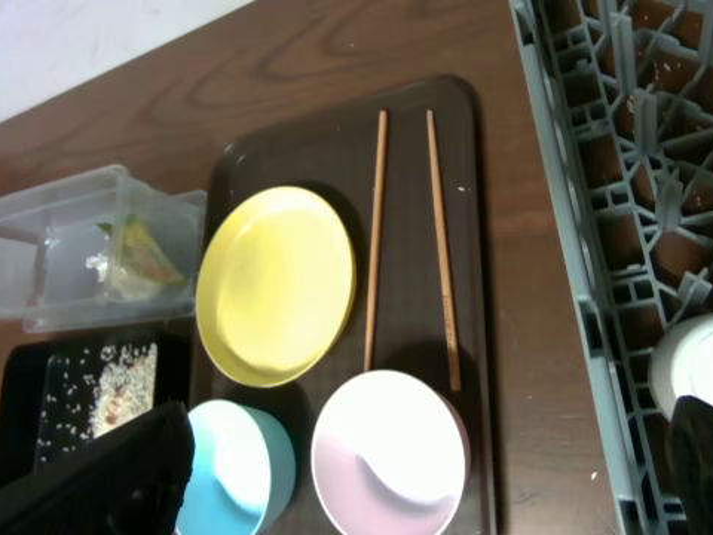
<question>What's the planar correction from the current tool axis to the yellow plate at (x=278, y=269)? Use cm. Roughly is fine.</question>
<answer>left 14 cm, down 12 cm</answer>
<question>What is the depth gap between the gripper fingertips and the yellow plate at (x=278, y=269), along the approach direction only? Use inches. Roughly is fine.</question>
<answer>14 in</answer>
